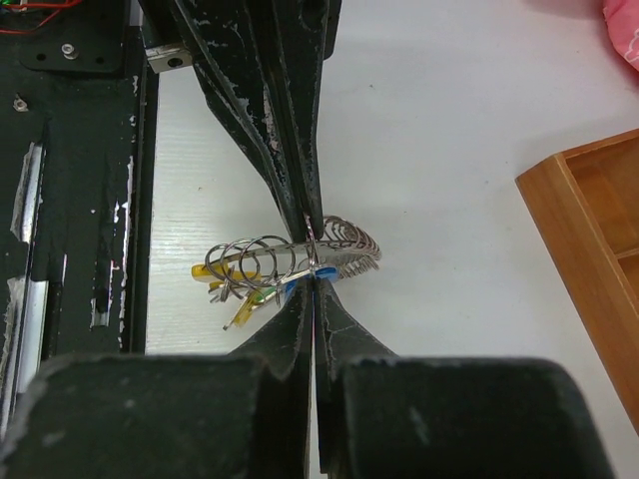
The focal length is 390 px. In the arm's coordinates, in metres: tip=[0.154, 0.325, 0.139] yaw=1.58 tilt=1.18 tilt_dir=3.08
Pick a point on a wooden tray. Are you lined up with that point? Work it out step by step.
Wooden tray: at (580, 194)
Where the gripper would land if lowered vertically: (285, 316)
Gap right in the image ≈ 0.208 m
Gap up in the image ≈ 0.084 m
Image right, in the arm's axes = (cos(yaw), sin(yaw)) = (cos(1.58), sin(1.58)) = (-0.009, 1.000)
Image up, in the arm's axes = (-sin(yaw), cos(yaw)) = (-1.000, -0.009)
Move = gap right * image right + gap up * image up = 0.208 * (-0.009, 1.000) + 0.084 * (-1.000, -0.009) = (-0.086, 0.207) m
Target = tip + move = (0.154, 0.325) + (-0.086, 0.207) = (0.068, 0.532) m
Distance to move = sqrt((-0.086)^2 + 0.207^2) = 0.224 m
Lined up (within 0.02 m)? 0.224 >= 0.02, so no
